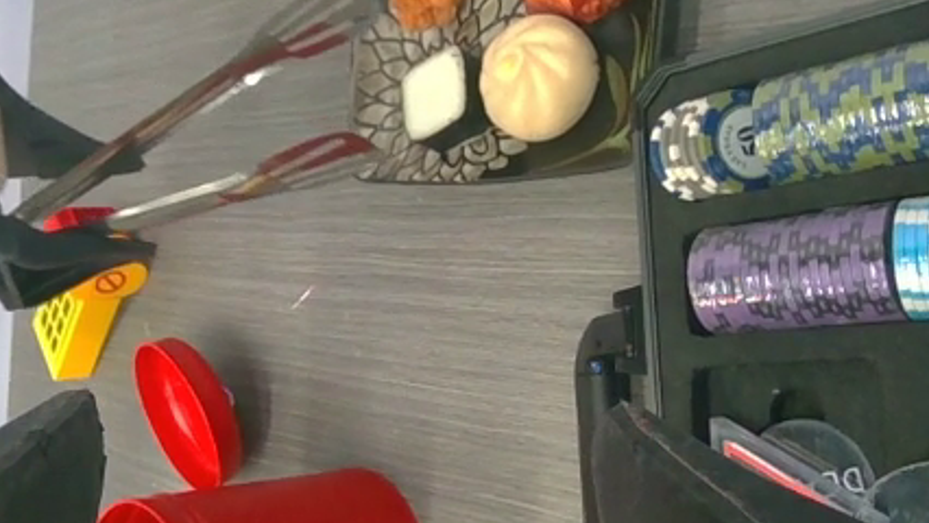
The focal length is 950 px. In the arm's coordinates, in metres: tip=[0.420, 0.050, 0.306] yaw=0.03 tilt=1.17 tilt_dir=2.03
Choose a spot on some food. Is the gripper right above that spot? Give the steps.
Food: at (539, 77)
Where the gripper would land: (858, 416)
Offset right in the image ≈ -0.125 m
Offset up in the image ≈ 0.154 m
Image right, in the arm's axes = (cos(yaw), sin(yaw)) = (cos(0.03), sin(0.03)) = (1.000, 0.030)
Image up, in the arm's axes = (-sin(yaw), cos(yaw)) = (-0.030, 1.000)
Move = offset right × image right + offset up × image up = -0.125 × (1.000, 0.030) + 0.154 × (-0.030, 1.000) = (-0.130, 0.150) m
New position = tip + move = (0.420, 0.050) + (-0.130, 0.150) = (0.290, 0.200) m
Length of the move = √((-0.130)² + 0.150²) = 0.198 m
Lined up (within 0.02 m)? 0.198 ≥ 0.02, so no
